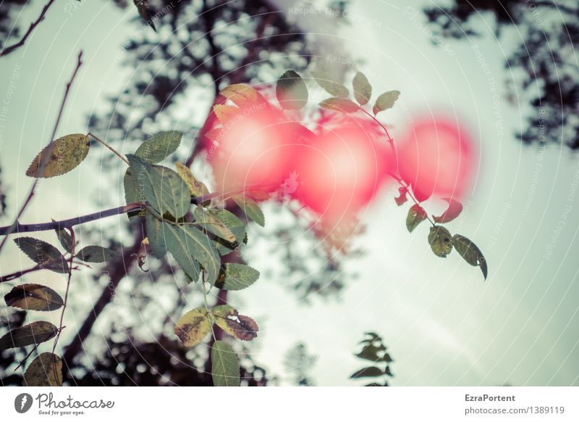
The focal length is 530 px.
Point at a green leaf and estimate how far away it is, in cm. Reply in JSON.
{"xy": [60, 156], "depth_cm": 25.8}
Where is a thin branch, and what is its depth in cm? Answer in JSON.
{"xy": [66, 291], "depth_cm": 26.0}
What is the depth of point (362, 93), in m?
0.30
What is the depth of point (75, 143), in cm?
26.2
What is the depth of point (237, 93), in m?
0.28
